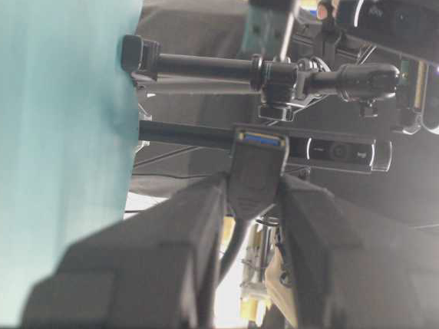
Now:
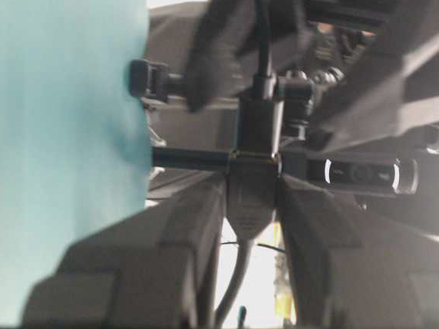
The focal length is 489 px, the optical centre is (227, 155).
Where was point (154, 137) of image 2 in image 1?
[142, 112]
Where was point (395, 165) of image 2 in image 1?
[373, 145]
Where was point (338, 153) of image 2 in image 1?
[319, 132]
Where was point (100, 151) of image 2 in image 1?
[90, 120]
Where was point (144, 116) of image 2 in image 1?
[133, 92]
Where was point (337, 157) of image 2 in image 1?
[319, 136]
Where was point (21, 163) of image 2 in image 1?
[17, 121]
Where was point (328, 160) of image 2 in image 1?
[310, 138]
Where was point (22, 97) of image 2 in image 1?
[21, 56]
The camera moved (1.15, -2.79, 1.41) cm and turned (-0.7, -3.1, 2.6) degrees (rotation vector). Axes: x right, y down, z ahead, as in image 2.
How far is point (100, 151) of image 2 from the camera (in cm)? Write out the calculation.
Match in image 1: (90, 120)
Lens distortion: small
With the camera's turn undone = (90, 120) rotated by (0.7, 3.1, -2.6) degrees = (116, 120)
Shift in y = 120 − 151 = -31 px
Pixels from centre = 120 − 155 = -35 px
Depth = (focal length × move down − pixels from centre × move ahead) / shift = (489 × (-2.79) − (-35) × 1.41) / (-31) = (-1364.31 − (-49.35)) / (-31) = -1314.96 / (-31) = 42.4 cm
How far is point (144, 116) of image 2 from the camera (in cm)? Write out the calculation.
Match in image 1: (133, 92)
Lens distortion: small
With the camera's turn undone = (133, 92) rotated by (0.7, 3.1, -2.6) degrees = (157, 90)
Shift in y = 90 − 116 = -26 px
Pixels from centre = 90 − 155 = -65 px
Depth = (focal length × move down − pixels from centre × move ahead) / shift = (489 × (-2.79) − (-65) × 1.41) / (-26) = (-1364.31 − (-91.65)) / (-26) = -1272.66 / (-26) = 48.9 cm
